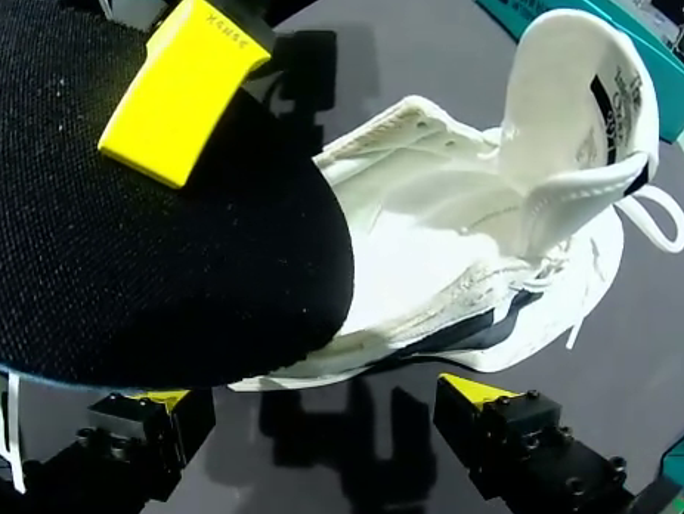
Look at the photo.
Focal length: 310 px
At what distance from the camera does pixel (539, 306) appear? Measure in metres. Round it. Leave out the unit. 0.13
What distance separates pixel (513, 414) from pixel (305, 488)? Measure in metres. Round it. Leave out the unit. 0.14
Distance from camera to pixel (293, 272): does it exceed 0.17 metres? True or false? False.
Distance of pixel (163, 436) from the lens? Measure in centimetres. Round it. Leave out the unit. 6
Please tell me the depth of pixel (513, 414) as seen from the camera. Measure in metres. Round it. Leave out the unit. 0.07
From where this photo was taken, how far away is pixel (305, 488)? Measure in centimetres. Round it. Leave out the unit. 15
